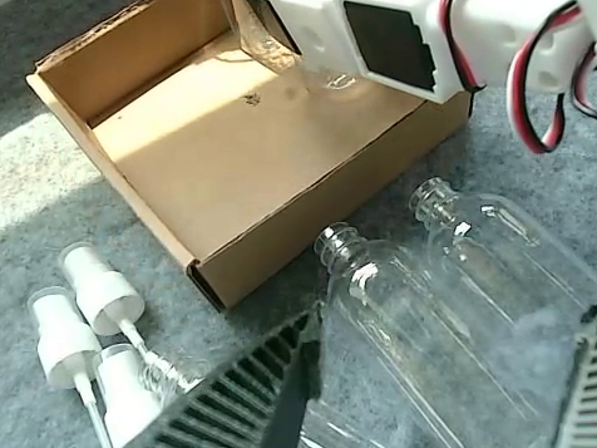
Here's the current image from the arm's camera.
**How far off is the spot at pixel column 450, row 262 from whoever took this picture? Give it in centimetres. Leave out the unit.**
23.4

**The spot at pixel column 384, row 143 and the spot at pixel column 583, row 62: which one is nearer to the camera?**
spot at pixel column 583, row 62

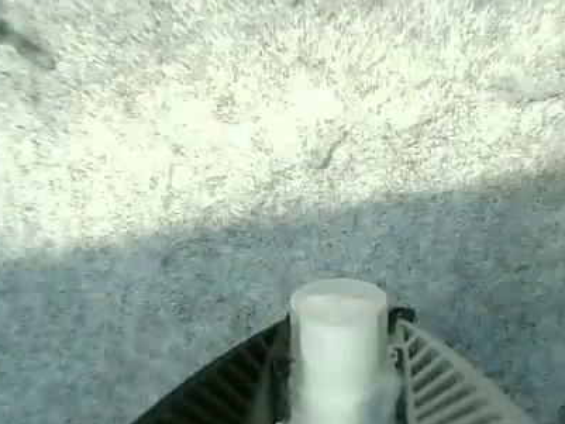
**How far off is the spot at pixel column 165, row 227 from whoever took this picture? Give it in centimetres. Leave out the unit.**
17.6

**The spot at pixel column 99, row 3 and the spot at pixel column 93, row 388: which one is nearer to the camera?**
spot at pixel column 99, row 3

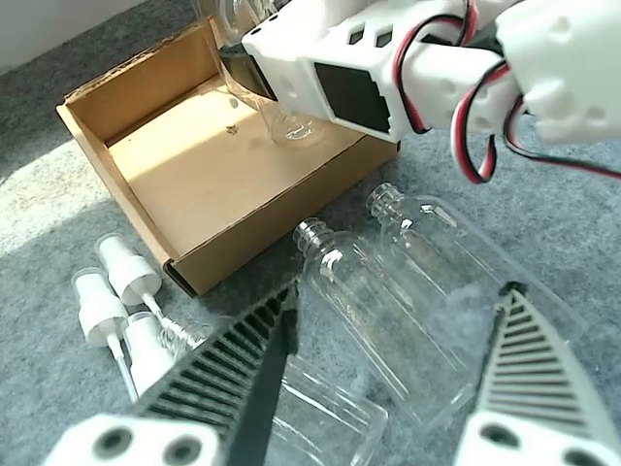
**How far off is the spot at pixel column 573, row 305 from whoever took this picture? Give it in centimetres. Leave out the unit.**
21.2

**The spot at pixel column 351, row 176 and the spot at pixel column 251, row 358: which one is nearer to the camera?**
spot at pixel column 251, row 358

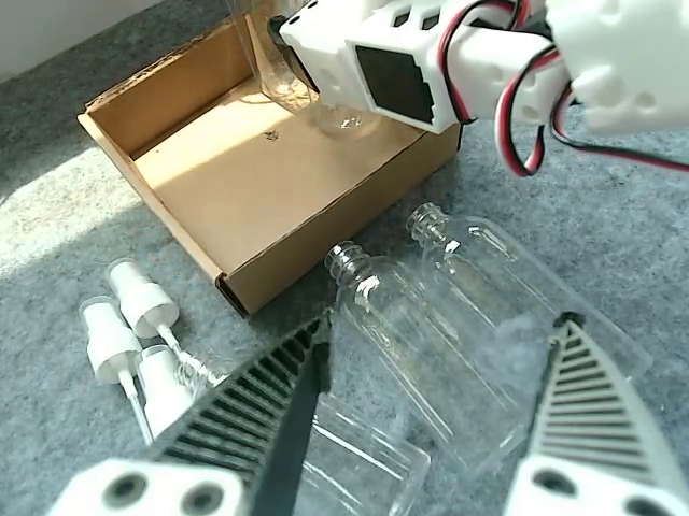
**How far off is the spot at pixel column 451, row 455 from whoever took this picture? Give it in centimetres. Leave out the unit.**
19.9

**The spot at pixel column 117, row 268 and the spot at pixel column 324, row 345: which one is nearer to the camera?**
spot at pixel column 324, row 345

